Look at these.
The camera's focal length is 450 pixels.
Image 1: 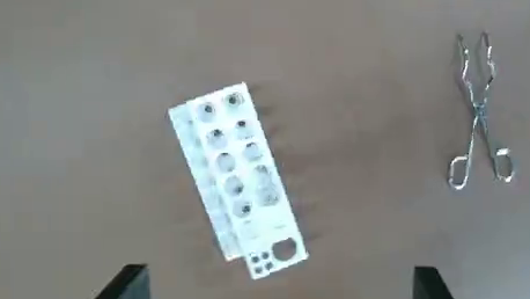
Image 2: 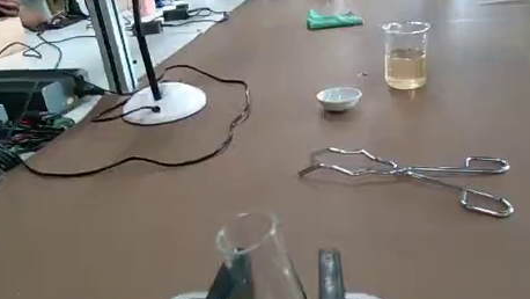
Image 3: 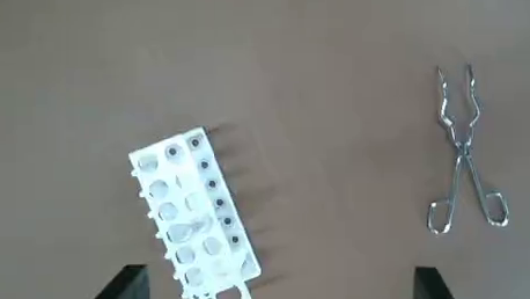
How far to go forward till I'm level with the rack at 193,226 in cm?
36.0 cm
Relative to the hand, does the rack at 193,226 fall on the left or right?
left
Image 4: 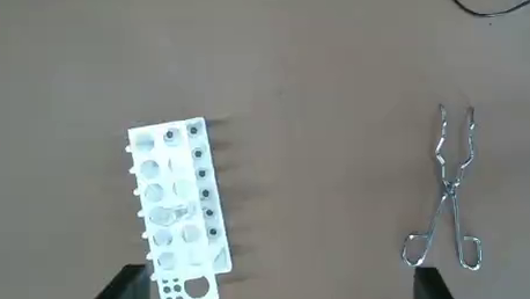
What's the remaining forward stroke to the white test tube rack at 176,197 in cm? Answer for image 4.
37.2 cm
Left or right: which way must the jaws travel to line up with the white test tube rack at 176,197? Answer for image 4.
left
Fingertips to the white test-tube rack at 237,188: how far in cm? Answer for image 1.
36.9 cm
